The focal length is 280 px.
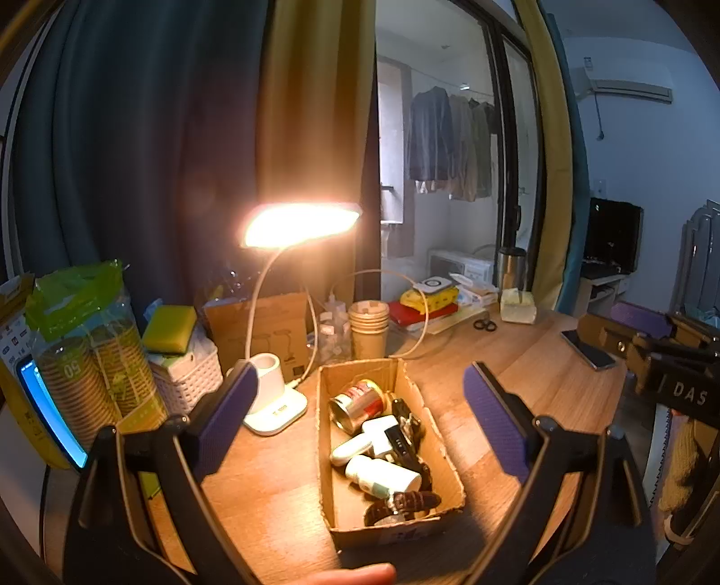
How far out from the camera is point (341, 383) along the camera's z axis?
41.4cm

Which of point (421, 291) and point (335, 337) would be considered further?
point (421, 291)

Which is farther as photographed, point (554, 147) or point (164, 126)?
point (554, 147)

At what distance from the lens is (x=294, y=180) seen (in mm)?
486

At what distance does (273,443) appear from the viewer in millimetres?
325

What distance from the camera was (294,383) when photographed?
44.5 centimetres

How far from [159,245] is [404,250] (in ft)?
7.938

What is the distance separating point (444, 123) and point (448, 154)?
0.215m

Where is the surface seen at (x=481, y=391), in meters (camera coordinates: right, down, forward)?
(0.048, 0.040, 0.095)

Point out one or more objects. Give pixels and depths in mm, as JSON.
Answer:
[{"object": "white basket", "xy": [188, 382], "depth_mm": 281}, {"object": "white tube", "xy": [350, 450], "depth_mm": 276}, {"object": "open cardboard box", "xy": [443, 454], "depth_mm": 237}, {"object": "red can", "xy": [360, 405], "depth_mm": 337}, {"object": "white plug", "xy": [380, 434], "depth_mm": 313}, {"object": "white bottle", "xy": [382, 474], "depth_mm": 235}]

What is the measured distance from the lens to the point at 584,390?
0.356 meters

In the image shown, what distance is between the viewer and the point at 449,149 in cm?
153.0

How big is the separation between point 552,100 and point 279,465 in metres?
1.658

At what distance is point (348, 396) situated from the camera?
34.5 centimetres

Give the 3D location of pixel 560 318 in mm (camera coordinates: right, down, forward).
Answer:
(569, 83, 624)

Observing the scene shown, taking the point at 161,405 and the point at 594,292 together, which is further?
the point at 594,292

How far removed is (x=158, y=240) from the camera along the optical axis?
1.252 feet

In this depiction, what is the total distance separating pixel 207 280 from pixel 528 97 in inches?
69.79
